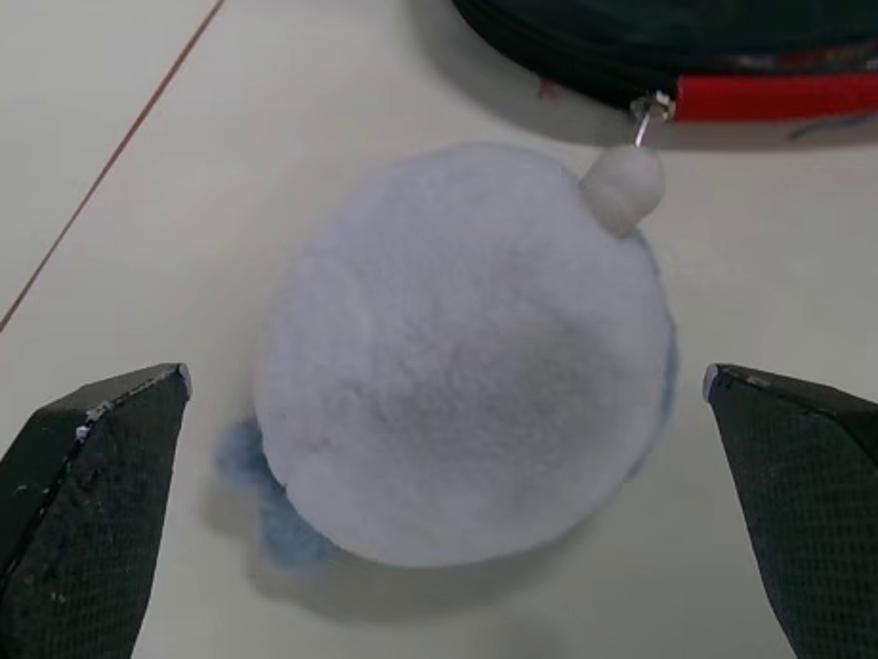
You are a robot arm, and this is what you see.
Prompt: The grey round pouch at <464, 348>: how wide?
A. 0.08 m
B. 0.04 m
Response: A

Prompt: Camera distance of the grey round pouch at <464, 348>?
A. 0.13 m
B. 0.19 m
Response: A

